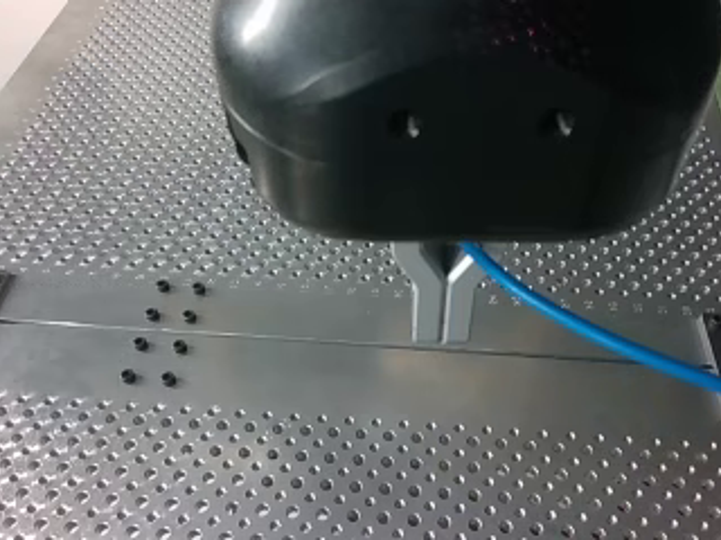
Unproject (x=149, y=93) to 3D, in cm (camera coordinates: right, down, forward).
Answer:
(-23.2, -19.5, 77.5)

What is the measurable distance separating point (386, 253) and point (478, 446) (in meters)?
0.202

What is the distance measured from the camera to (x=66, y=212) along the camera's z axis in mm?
647

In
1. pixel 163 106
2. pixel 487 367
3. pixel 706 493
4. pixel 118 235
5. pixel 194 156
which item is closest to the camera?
pixel 706 493

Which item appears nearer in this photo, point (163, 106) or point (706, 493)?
point (706, 493)

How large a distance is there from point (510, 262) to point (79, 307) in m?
0.363

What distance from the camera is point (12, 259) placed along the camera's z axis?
60.7cm

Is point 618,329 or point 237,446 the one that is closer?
point 237,446

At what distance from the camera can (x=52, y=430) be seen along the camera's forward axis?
0.494 m

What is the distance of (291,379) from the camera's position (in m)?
0.519

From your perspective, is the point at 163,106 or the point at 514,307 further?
the point at 163,106

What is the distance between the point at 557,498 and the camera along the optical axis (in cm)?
45.1

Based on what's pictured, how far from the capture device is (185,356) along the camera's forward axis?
0.536 m

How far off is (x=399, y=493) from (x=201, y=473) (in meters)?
0.136

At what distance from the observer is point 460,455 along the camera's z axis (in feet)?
1.568

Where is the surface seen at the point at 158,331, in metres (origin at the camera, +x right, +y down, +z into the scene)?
(-0.160, 0.049, 0.551)

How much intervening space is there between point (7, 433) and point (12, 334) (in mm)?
91

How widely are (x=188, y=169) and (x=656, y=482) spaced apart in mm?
501

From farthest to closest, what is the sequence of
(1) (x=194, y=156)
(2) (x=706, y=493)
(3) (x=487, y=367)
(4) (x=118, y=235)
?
(1) (x=194, y=156)
(4) (x=118, y=235)
(3) (x=487, y=367)
(2) (x=706, y=493)

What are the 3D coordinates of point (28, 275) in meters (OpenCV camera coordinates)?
(-0.280, 0.005, 0.594)

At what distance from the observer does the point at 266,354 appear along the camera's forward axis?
1.757 ft

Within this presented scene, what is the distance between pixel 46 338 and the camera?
54.8 cm

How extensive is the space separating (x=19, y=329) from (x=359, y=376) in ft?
0.895
